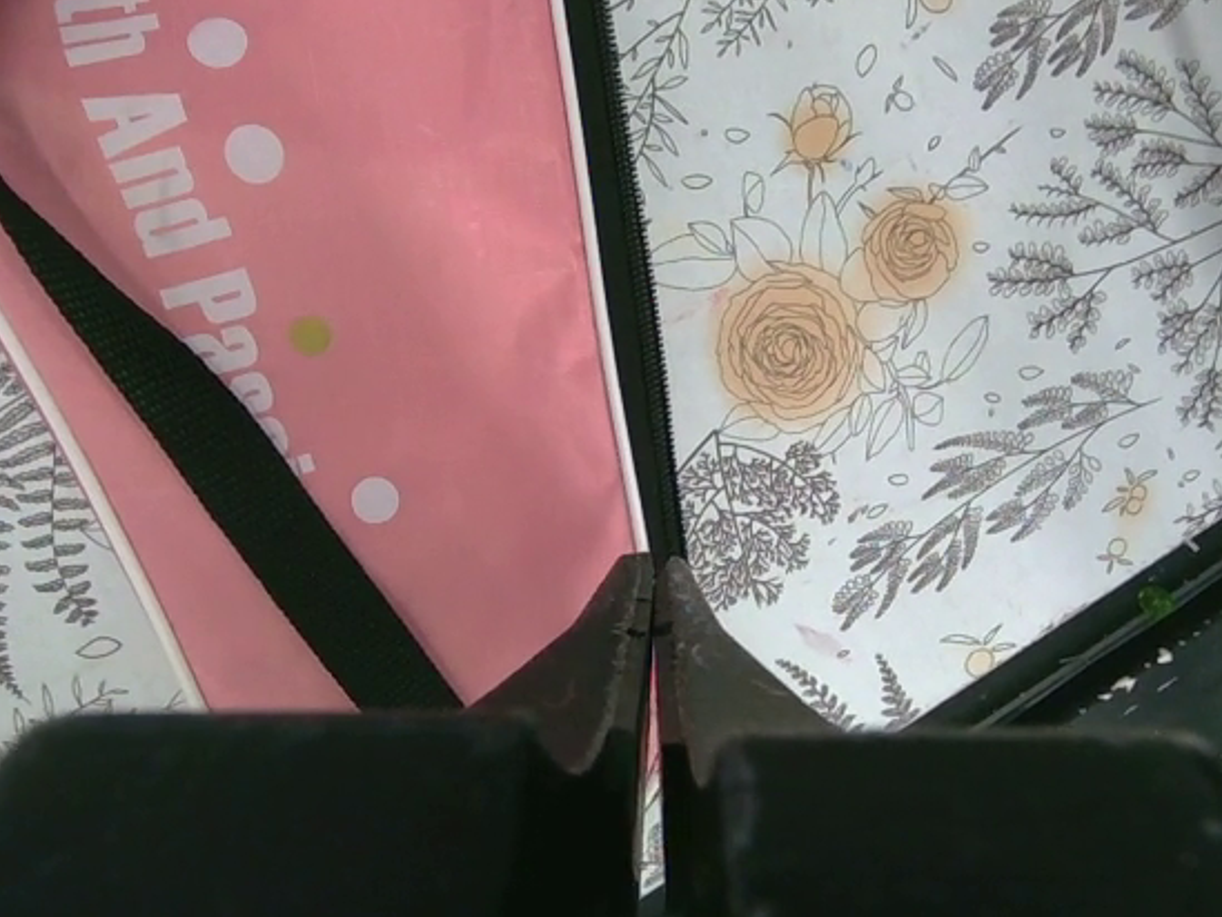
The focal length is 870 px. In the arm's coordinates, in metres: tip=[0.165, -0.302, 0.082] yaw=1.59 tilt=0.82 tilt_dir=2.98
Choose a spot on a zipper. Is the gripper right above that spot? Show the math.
Zipper: pixel (617, 196)
Going straight down, the gripper lands at: (607, 534)
Error right in the picture ≈ 0.003 m
Error up in the picture ≈ 0.079 m
Picture right, in the arm's axes = (cos(yaw), sin(yaw)) = (cos(1.59), sin(1.59)) = (-0.019, 1.000)
Picture up, in the arm's axes = (-sin(yaw), cos(yaw)) = (-1.000, -0.019)
Move = error right × picture right + error up × picture up = 0.003 × (-0.019, 1.000) + 0.079 × (-1.000, -0.019) = (-0.079, 0.001) m
Target = tip + move = (0.165, -0.302) + (-0.079, 0.001) = (0.086, -0.301) m
Length of the move = √((-0.079)² + 0.001²) = 0.079 m
Lined up (within 0.02 m)? 0.079 ≥ 0.02, so no
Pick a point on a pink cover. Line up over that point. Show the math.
Pink cover: pixel (370, 219)
Going straight down, the gripper lands at: (607, 534)
Error right in the picture ≈ -0.053 m
Error up in the picture ≈ 0.069 m
Picture right, in the arm's axes = (cos(yaw), sin(yaw)) = (cos(1.59), sin(1.59)) = (-0.019, 1.000)
Picture up, in the arm's axes = (-sin(yaw), cos(yaw)) = (-1.000, -0.019)
Move = error right × picture right + error up × picture up = -0.053 × (-0.019, 1.000) + 0.069 × (-1.000, -0.019) = (-0.068, -0.054) m
Target = tip + move = (0.165, -0.302) + (-0.068, -0.054) = (0.097, -0.356) m
Length of the move = √((-0.068)² + (-0.054)²) = 0.087 m
Lined up before moving (within 0.02 m)? 0.087 ≥ 0.02, so no
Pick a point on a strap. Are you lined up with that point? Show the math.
Strap: pixel (210, 437)
Going straight down, the gripper lands at: (607, 534)
Error right in the picture ≈ -0.087 m
Error up in the picture ≈ 0.022 m
Picture right, in the arm's axes = (cos(yaw), sin(yaw)) = (cos(1.59), sin(1.59)) = (-0.019, 1.000)
Picture up, in the arm's axes = (-sin(yaw), cos(yaw)) = (-1.000, -0.019)
Move = error right × picture right + error up × picture up = -0.087 × (-0.019, 1.000) + 0.022 × (-1.000, -0.019) = (-0.020, -0.087) m
Target = tip + move = (0.165, -0.302) + (-0.020, -0.087) = (0.145, -0.389) m
Length of the move = √((-0.020)² + (-0.087)²) = 0.089 m
Lined up (within 0.02 m)? 0.089 ≥ 0.02, so no
